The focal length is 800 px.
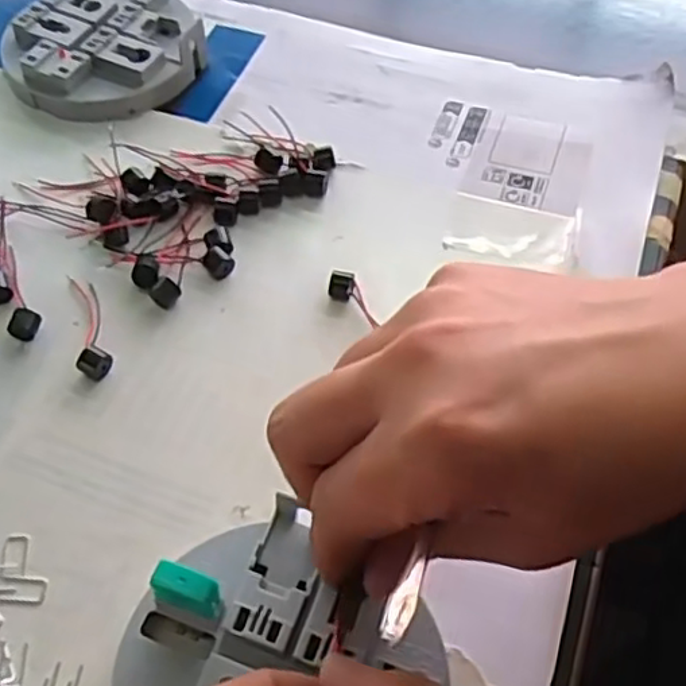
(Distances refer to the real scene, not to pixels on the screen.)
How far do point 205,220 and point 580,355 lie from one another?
8.69 inches

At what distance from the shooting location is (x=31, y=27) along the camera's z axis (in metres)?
0.42

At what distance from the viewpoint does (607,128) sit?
419 mm

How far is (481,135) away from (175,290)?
18.1 cm

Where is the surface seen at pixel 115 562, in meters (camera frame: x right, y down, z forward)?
(-0.081, 0.078, 0.281)

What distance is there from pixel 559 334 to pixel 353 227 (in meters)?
0.19

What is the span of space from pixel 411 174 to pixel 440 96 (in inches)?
2.38

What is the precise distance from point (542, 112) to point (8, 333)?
28.8 cm

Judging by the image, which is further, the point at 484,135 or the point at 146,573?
the point at 484,135

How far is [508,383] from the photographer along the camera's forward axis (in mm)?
192

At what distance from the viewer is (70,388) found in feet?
1.05

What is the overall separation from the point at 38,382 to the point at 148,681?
132mm

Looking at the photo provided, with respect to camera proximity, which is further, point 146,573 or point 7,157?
point 7,157

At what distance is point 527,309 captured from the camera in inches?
8.24

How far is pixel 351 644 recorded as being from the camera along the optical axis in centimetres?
24.7

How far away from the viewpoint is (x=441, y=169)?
0.40 metres

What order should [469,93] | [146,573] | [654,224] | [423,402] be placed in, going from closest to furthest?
[423,402]
[146,573]
[654,224]
[469,93]

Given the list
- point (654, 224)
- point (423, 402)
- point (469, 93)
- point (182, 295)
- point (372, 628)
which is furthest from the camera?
point (469, 93)

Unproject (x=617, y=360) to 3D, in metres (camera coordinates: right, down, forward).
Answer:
(0.066, 0.004, 0.196)

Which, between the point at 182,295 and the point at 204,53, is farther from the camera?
the point at 204,53

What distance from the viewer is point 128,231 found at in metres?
0.36

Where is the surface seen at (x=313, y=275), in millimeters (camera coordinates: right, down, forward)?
(-13, -30, 358)

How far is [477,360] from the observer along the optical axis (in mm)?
195
